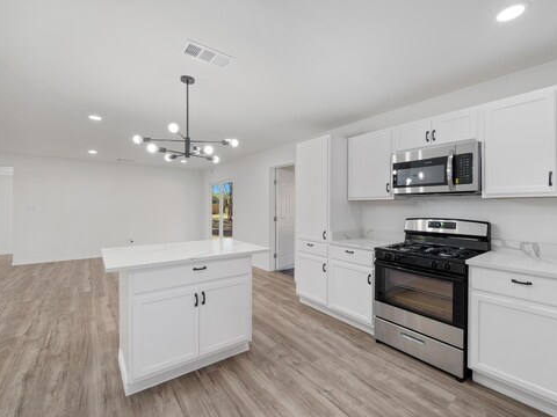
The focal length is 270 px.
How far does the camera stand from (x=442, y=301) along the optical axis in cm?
211

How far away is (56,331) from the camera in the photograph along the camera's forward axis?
2964 millimetres

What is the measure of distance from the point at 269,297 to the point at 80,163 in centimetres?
605

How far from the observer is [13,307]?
3671 mm

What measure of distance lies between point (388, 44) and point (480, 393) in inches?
102

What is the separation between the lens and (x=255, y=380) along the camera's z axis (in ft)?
6.90

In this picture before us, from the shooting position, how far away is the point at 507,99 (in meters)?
2.07

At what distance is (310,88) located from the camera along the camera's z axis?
8.95ft

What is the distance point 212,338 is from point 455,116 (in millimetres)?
2833

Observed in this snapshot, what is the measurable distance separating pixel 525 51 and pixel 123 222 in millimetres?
8306

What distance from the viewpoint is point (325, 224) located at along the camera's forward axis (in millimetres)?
3288

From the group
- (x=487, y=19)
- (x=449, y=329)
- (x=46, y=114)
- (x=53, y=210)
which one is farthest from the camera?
(x=53, y=210)

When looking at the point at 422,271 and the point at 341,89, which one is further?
the point at 341,89

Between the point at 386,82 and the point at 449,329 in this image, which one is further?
the point at 386,82

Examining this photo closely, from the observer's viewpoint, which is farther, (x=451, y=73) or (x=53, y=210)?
(x=53, y=210)

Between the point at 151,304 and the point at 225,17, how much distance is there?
6.45ft

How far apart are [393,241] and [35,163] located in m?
7.69

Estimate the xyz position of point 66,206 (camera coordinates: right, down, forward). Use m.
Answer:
(-5.02, -0.04, 6.83)

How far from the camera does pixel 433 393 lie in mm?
1885

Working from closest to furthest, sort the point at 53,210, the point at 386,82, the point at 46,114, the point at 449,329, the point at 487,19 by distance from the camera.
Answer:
the point at 487,19, the point at 449,329, the point at 386,82, the point at 46,114, the point at 53,210

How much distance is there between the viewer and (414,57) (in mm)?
2113

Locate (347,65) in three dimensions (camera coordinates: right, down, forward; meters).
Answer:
(0.58, -1.20, 2.26)

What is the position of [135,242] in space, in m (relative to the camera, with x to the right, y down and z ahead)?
(-3.86, 0.93, 7.67)
